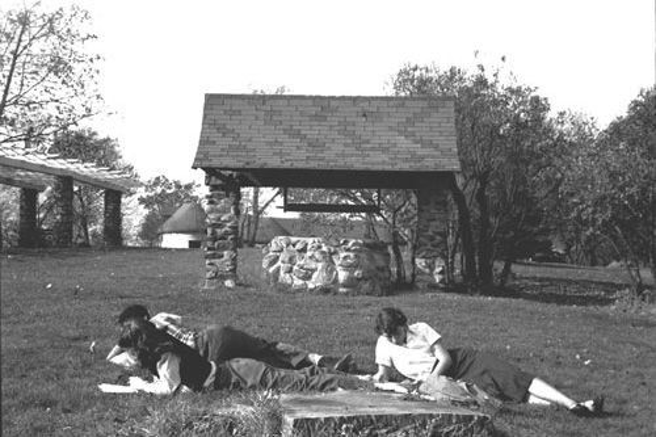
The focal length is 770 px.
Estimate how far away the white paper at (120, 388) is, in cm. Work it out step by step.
Endpoints: (98, 388), (137, 389)
True size ≈ 30.0 cm
Apparent size = √((137 - 98)² + (389 - 388)²) = 39 px
Distance = focal length × true size / apparent size = 770 × 30.0 / 39 = 592.3 cm
